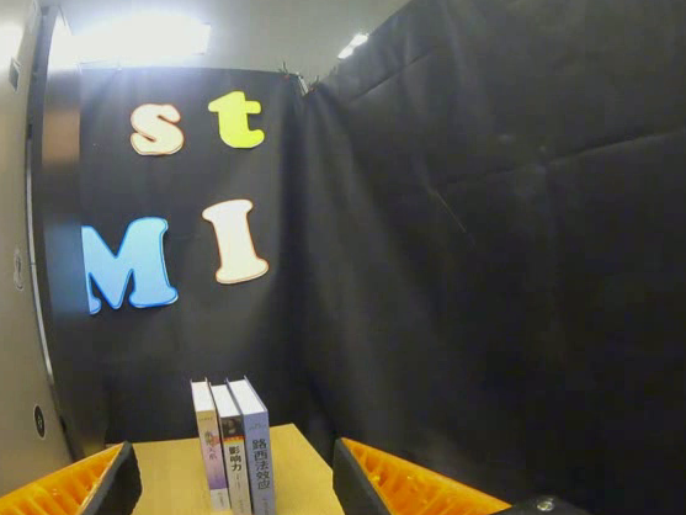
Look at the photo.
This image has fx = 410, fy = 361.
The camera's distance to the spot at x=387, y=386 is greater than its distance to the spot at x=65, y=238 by forty-five centimetres.
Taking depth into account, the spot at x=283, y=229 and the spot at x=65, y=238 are seventy-six centimetres apart.
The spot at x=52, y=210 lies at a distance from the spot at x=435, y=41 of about eighty-nine centimetres.
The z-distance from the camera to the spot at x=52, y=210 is forty centimetres.
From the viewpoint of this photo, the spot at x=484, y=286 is seventy-four centimetres away.
